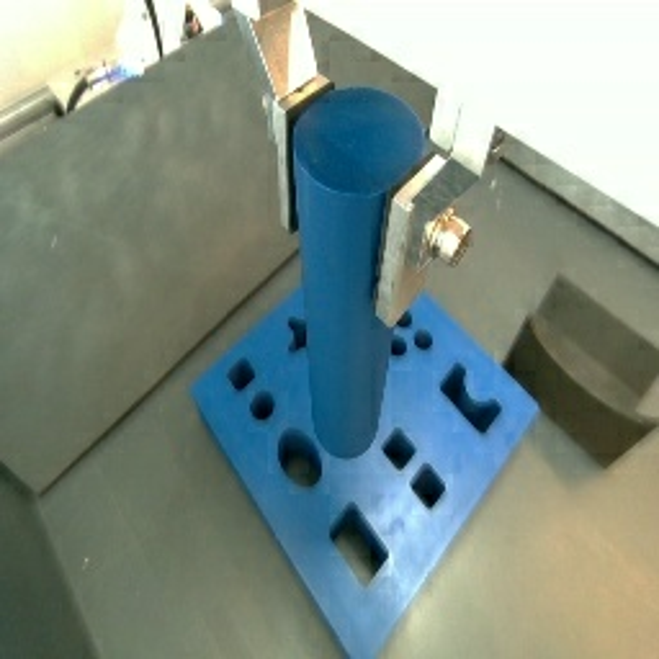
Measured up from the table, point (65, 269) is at 102 mm.
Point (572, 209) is 0 mm above the table.
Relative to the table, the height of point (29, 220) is 136 mm.
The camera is 376 mm above the table.
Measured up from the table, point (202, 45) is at 160 mm.
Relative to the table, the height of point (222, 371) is 50 mm.
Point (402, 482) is 50 mm above the table.
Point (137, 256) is 79 mm above the table.
